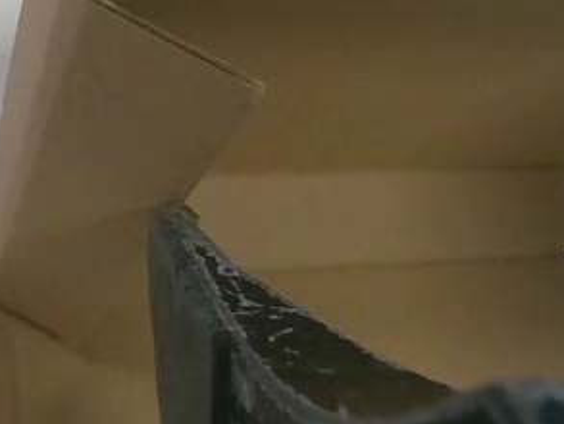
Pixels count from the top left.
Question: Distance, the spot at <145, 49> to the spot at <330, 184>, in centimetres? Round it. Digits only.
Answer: 15

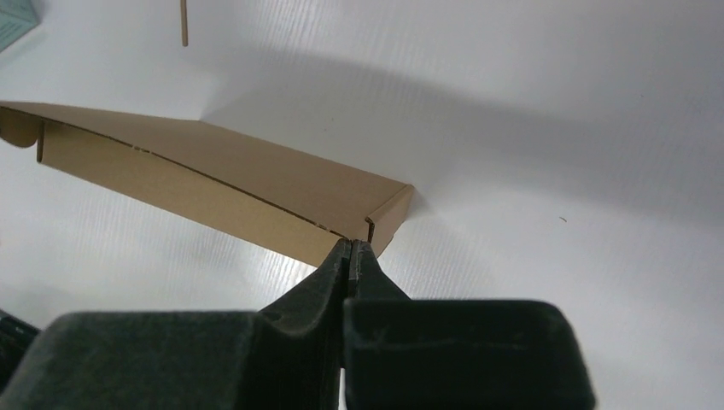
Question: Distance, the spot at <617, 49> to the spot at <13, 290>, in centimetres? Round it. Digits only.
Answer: 62

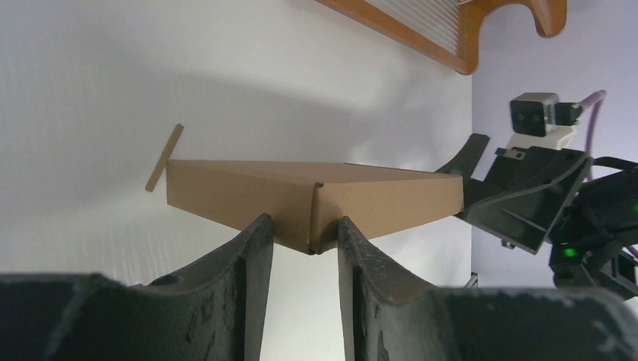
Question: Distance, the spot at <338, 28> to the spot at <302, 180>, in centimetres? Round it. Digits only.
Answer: 26

